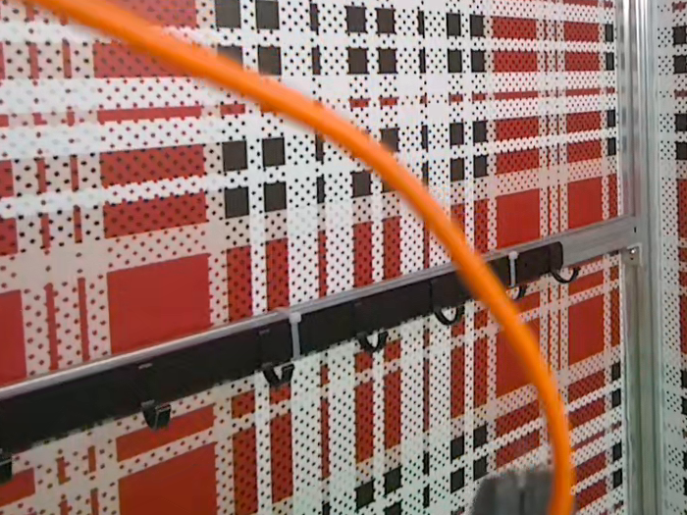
Estimate the distance from the camera to the point at (36,293).

That's 50.0 cm.

is the point at (361,103) behind the point at (377,487) depth-wise

no

Roughly how far is the point at (202,498) from the point at (361,103) in the actual scene?

I get 31.9 cm.

distance the point at (131,293) and the point at (377,487)

30.1 cm

